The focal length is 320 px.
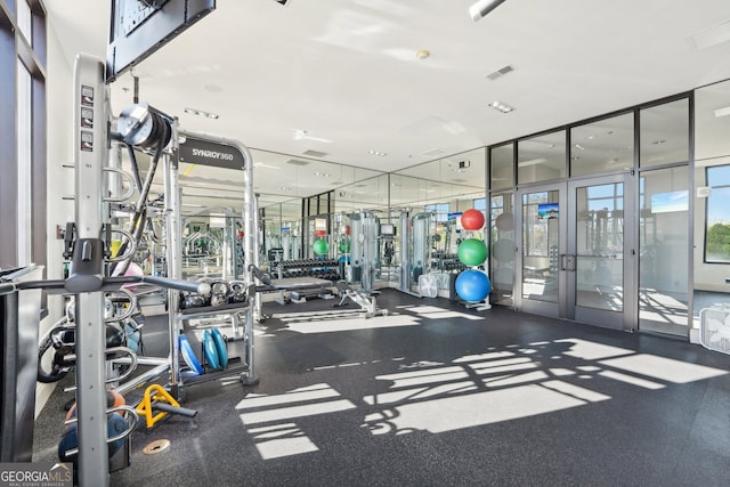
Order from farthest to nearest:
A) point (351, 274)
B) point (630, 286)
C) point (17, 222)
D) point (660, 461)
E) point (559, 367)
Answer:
point (351, 274)
point (630, 286)
point (559, 367)
point (17, 222)
point (660, 461)

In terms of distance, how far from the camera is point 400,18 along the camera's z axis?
9.19 ft

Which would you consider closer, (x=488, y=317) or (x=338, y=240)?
(x=488, y=317)

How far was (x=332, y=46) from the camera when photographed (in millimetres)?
3160

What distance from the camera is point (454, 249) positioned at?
838 centimetres

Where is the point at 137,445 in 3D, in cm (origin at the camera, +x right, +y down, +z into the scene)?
(-145, 129, 204)

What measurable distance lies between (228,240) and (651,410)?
6.20 metres

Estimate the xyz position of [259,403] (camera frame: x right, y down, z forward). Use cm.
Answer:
(-86, 130, 260)

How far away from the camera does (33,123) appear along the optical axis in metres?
2.69

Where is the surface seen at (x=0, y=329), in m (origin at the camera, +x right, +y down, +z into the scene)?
(-1.17, 0.28, 1.03)

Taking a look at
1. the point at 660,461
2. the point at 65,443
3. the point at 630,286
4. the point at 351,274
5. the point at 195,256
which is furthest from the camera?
the point at 351,274

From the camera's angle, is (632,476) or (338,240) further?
(338,240)

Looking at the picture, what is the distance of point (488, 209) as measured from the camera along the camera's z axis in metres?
6.51

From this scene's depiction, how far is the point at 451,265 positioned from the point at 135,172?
711 cm

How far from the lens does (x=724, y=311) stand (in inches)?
141

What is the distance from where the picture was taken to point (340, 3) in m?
2.63

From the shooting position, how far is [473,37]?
303 cm

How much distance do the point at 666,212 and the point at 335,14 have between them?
4.92 meters

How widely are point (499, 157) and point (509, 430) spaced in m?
5.41

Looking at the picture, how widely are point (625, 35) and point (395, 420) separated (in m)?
3.95

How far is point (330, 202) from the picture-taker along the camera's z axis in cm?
905

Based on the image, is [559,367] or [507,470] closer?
[507,470]

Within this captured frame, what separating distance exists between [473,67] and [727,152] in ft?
20.2
